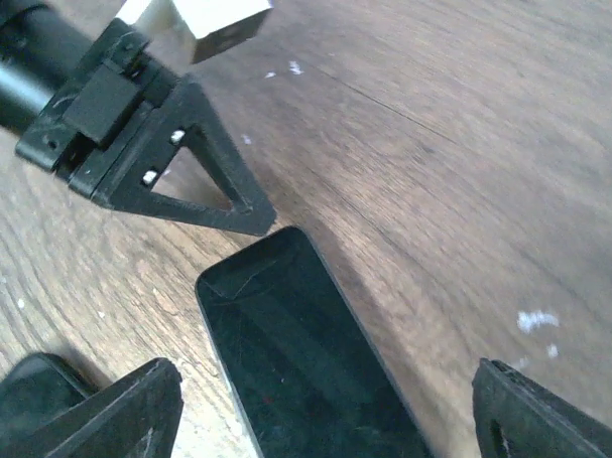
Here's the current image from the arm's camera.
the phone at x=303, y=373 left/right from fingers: Left 1.1 cm.
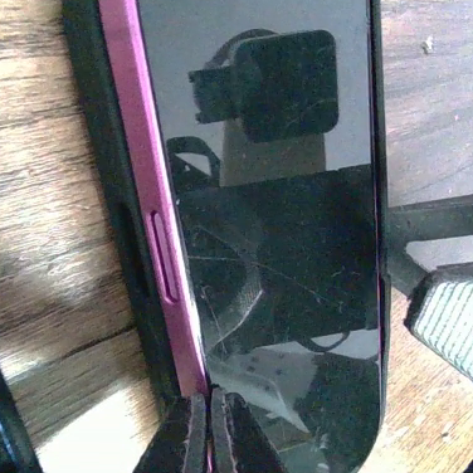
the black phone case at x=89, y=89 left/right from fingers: Left 2.0 cm.
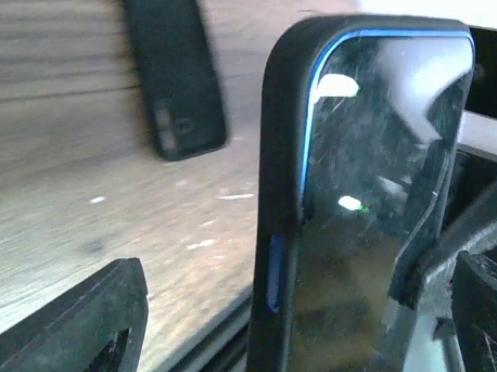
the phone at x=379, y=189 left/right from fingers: Right 2.1 cm.
